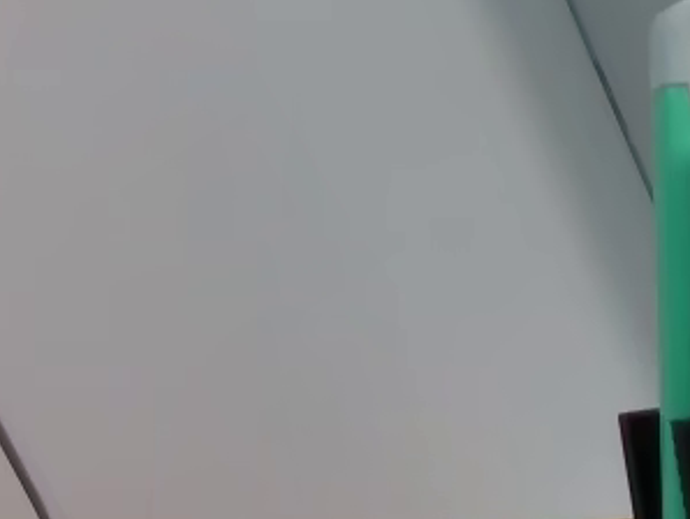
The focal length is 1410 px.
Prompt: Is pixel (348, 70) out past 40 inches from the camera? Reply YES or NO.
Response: NO

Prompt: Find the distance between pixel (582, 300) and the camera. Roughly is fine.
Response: roughly 28 inches

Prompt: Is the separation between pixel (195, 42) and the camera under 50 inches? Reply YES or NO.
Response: YES

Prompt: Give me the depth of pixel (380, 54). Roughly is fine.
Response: roughly 25 inches

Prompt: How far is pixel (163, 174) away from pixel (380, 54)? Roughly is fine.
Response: roughly 6 inches

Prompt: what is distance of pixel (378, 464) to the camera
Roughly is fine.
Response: roughly 23 inches

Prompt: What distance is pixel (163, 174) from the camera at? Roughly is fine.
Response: roughly 21 inches

